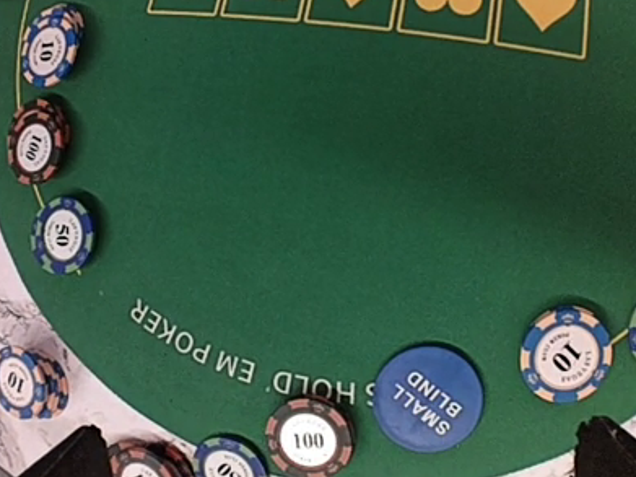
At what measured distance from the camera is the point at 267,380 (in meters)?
0.257

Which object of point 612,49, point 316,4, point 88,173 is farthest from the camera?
point 88,173

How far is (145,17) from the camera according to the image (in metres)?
0.276

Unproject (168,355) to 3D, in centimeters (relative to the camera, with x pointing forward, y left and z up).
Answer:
(26.9, 7.4, -5.9)

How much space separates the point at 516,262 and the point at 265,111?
13.3 centimetres

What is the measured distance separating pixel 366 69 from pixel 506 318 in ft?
0.419

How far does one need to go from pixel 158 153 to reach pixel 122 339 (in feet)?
0.318

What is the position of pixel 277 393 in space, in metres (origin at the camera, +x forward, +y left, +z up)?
(0.255, 0.019, -0.072)

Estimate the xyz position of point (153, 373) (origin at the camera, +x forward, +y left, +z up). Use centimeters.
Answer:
(27.1, 8.3, -6.9)

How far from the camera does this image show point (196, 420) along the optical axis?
0.871 ft

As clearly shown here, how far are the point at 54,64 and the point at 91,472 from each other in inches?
9.76

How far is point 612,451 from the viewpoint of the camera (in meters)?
0.083

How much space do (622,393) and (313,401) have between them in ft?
0.452

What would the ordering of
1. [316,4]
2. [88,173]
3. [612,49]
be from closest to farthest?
[612,49]
[316,4]
[88,173]

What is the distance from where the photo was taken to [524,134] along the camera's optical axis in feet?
0.754

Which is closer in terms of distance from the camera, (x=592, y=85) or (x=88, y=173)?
(x=592, y=85)

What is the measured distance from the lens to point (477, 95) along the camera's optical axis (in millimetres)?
235

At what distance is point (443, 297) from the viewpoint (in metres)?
0.238

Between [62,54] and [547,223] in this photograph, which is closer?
[547,223]

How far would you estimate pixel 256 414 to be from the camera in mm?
258

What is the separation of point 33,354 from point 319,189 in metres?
0.180

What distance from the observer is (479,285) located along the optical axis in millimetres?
235

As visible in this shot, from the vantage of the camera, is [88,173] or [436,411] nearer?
[436,411]
